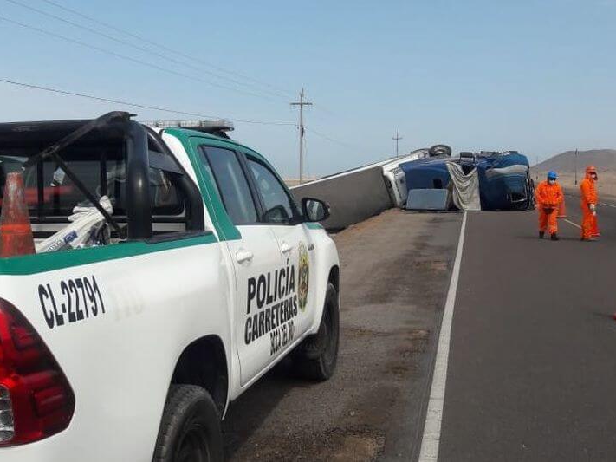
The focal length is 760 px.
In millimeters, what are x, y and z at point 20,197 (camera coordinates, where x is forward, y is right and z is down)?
(3203, -1206, -142)

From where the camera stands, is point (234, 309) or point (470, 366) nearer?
point (234, 309)

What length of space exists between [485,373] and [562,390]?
737 mm

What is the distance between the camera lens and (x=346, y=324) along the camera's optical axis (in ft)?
29.9

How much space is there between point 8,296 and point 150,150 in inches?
71.1

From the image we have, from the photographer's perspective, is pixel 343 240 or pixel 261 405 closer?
pixel 261 405

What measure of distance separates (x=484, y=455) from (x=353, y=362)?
2487 millimetres

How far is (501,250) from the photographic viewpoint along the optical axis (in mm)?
17624

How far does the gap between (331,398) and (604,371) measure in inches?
102

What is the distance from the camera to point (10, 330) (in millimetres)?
2340

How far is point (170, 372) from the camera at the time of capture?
3.18 meters

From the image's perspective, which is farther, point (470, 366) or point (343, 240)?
point (343, 240)

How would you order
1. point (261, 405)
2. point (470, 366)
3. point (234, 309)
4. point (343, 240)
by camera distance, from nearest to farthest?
point (234, 309) < point (261, 405) < point (470, 366) < point (343, 240)

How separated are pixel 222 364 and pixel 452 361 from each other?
3834 millimetres

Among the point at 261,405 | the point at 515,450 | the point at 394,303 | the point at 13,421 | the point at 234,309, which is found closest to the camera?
the point at 13,421

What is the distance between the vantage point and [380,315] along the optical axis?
9709 millimetres

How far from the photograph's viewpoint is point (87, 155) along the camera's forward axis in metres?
4.64

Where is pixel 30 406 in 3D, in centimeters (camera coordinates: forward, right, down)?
(239, -87, 55)

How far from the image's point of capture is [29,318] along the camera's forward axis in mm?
2377

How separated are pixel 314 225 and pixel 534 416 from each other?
7.39 feet

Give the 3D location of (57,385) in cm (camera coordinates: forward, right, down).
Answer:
(248, -81, 50)

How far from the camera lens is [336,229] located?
29.8m

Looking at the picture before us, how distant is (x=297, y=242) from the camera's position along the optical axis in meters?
5.43
